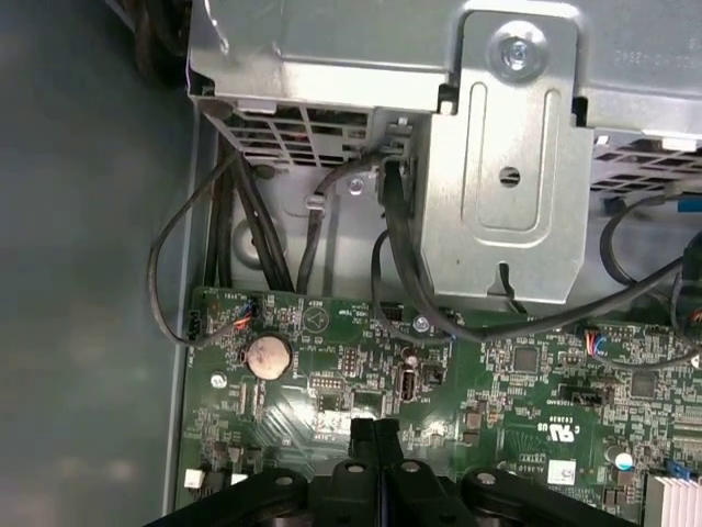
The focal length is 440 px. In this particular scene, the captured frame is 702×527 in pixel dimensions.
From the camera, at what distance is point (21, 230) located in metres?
0.095

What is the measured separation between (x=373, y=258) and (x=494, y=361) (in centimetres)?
7.6

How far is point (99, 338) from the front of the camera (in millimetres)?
136

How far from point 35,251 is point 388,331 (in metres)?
0.146

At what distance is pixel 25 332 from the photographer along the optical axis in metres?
0.101

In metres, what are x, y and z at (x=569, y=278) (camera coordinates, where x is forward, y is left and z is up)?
(0.127, -0.065, -0.003)

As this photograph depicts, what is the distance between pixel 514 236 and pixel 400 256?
34mm

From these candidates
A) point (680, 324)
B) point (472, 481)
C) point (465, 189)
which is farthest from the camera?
point (680, 324)

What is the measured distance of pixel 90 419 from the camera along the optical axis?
13.4cm

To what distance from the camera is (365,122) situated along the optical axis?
14.3cm

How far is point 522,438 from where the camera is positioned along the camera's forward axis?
0.208 meters

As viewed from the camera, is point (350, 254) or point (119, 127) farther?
point (350, 254)

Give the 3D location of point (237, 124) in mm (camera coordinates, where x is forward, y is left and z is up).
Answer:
(157, 40, 52)

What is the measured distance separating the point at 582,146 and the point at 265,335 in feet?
0.485

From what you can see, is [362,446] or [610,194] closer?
[362,446]

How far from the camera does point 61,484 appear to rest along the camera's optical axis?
0.123 meters

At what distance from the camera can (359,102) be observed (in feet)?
0.424
